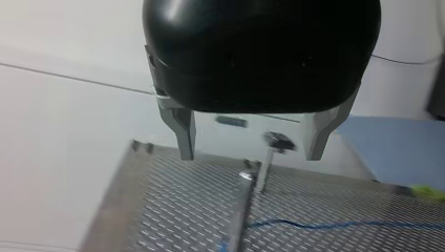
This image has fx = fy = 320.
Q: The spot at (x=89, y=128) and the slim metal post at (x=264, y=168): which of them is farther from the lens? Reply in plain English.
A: Probably the spot at (x=89, y=128).
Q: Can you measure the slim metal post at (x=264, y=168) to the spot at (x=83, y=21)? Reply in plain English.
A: Best guess: 834 mm.
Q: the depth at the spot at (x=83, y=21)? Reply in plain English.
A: Approximately 1043 mm.
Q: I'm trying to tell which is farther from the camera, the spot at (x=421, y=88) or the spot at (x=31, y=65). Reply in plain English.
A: It would be the spot at (x=421, y=88).
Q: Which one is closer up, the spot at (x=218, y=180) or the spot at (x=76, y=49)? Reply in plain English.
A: The nearer one is the spot at (x=218, y=180).
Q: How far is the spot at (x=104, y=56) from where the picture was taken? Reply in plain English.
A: I'd estimate 1072 mm.
